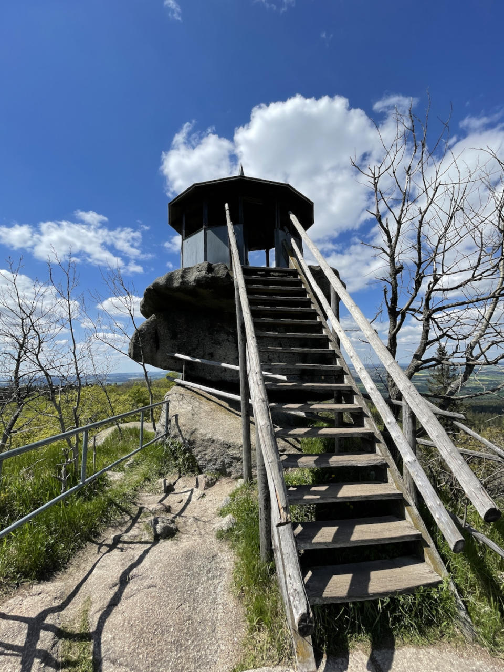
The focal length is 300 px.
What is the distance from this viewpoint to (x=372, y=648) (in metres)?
2.23

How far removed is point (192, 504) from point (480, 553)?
362 cm

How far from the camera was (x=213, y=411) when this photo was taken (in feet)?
22.0

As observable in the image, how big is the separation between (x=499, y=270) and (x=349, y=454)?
11.2 feet

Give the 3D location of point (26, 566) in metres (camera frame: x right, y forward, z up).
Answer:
(-2.19, 2.94, -2.23)

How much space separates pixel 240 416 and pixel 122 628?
4.30 meters

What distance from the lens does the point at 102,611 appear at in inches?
103

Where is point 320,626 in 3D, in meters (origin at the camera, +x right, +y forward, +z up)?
(0.52, 2.31, -2.21)

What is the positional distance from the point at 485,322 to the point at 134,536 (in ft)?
17.3

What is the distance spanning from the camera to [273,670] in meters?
2.12

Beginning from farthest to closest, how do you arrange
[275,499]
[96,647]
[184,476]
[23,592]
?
[184,476] → [23,592] → [96,647] → [275,499]

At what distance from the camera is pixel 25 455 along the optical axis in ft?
17.9

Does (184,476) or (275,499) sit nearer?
(275,499)

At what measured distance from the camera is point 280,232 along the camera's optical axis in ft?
26.7

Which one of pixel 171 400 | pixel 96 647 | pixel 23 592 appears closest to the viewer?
pixel 96 647

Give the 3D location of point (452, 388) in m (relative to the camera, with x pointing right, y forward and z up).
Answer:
(2.93, 4.45, -0.77)

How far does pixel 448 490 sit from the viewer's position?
149 inches

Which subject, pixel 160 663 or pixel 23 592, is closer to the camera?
pixel 160 663

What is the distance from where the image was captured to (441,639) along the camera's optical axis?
227cm

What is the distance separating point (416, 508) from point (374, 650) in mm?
1155

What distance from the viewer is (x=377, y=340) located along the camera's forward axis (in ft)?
10.5

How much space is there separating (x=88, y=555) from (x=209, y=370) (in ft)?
15.8

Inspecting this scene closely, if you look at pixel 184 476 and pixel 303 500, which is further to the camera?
pixel 184 476
